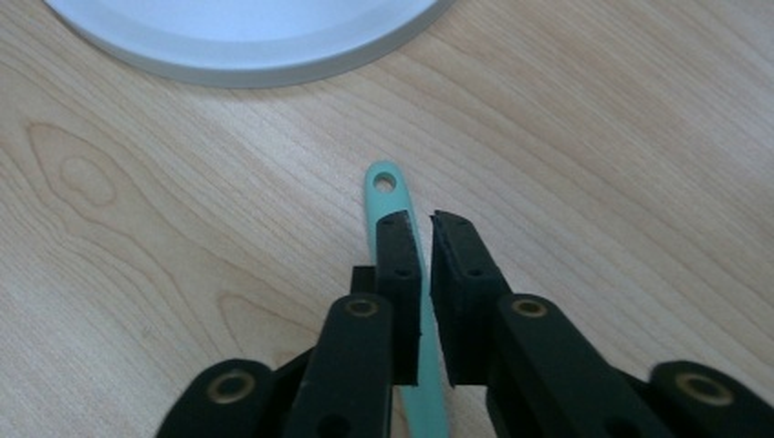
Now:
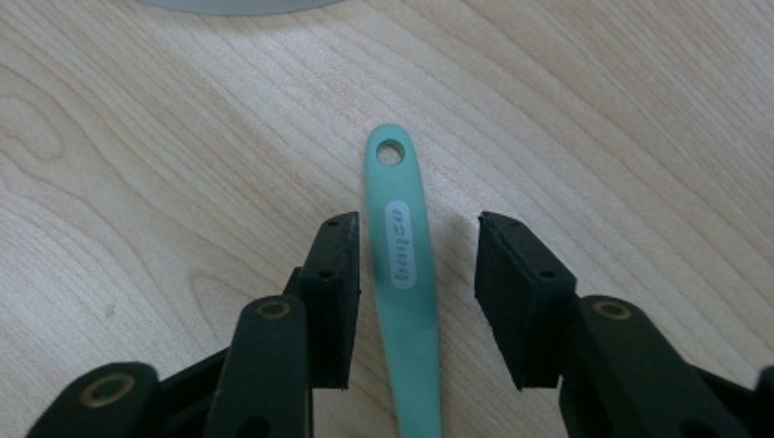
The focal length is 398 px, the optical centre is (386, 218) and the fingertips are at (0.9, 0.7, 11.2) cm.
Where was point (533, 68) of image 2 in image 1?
[493, 114]
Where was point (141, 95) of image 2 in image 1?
[181, 151]
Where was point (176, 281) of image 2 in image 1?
[205, 302]
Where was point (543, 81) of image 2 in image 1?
[501, 123]
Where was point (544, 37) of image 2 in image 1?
[499, 92]
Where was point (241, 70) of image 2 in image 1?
[262, 127]
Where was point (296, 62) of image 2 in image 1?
[305, 120]
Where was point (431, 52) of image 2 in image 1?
[411, 106]
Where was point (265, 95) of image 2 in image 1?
[281, 145]
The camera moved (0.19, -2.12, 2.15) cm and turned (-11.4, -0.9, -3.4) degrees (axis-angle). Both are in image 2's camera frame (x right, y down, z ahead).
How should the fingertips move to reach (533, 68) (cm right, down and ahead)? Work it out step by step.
Match in image 1: (493, 114)
Lens distortion: small
Without the rotation = (493, 114) rotated by (11.4, 0.9, 3.4) degrees = (517, 30)
Disparity in y = 30 − 68 = -38 px
Pixels from centre = 30 − 218 = -188 px
Depth = (focal length × move down − pixels from centre × move ahead) ÷ disparity = (398 × (-2.12) − (-188) × 2.15) ÷ (-38) = (-843.76 − (-404.2)) ÷ (-38) = -439.56 ÷ (-38) = 11.6 cm
Right of the camera = (x − centre x) × depth ÷ focal length = (533 − 386) × 11.6 ÷ 398 = 4.3 cm
Down from the camera = (y − centre y) × depth ÷ focal length = (68 − 218) × 11.6 ÷ 398 = -4.4 cm
From the fingertips = (right, down, depth) − fingertips = (4.3, -4.4, 11.6) − (0.9, 0.7, 11.2) = (3.4, -5.1, 0.4) cm
Between the fingers? no
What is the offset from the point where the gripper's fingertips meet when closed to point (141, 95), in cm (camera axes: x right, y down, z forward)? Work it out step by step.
Match in image 1: (181, 151)
Lens distortion: small
Without the rotation = (181, 151) rotated by (11.4, 0.9, 3.4) degrees = (184, 54)
Disparity in x = 184 − 141 = 43 px
Pixels from centre = 184 − 386 = -202 px
Depth = (focal length × move right − pixels from centre × move ahead) ÷ disparity = (398 × 0.19 − (-202) × 2.15) ÷ 43 = (75.62 − (-434.3)) ÷ 43 = 509.92 ÷ 43 = 11.9 cm
Right of the camera = (x − centre x) × depth ÷ focal length = (141 − 386) × 11.9 ÷ 398 = -7.3 cm
Down from the camera = (y − centre y) × depth ÷ focal length = (95 − 218) × 11.9 ÷ 398 = -3.7 cm
From the fingertips = (right, down, depth) − fingertips = (-7.3, -3.7, 11.9) − (0.9, 0.7, 11.2) = (-8.2, -4.4, 0.7) cm
Between the fingers? no
